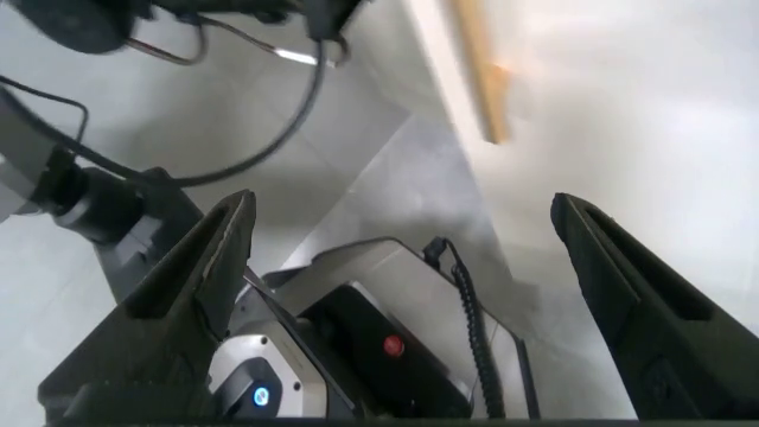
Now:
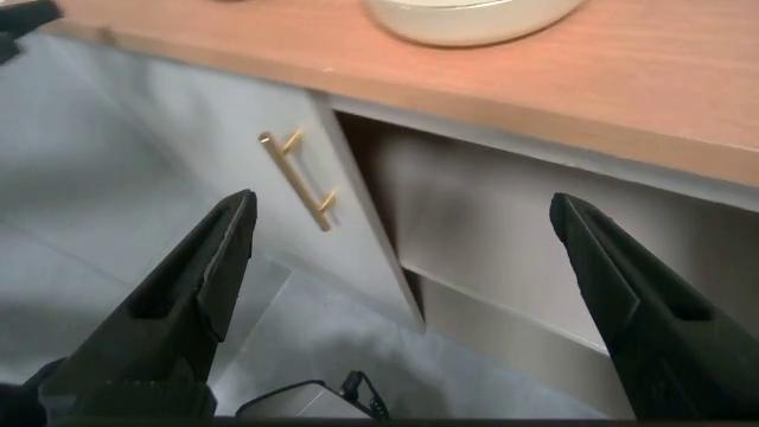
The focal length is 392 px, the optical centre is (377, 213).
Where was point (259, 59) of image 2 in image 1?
out of view
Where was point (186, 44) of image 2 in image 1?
out of view
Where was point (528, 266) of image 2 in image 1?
out of view
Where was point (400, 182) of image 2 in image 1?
out of view
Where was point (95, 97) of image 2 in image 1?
out of view
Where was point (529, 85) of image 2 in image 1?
out of view
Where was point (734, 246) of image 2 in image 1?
out of view
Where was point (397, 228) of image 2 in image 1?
out of view
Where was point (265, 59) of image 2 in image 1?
out of view
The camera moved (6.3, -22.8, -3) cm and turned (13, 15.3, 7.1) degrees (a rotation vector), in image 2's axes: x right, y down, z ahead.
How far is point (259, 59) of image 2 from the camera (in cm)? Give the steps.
Same point in image 1: out of view, so can't triangulate
Depth ~ 28.6 cm
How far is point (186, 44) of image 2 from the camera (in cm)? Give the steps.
Same point in image 1: out of view, so can't triangulate
Depth ~ 32.7 cm
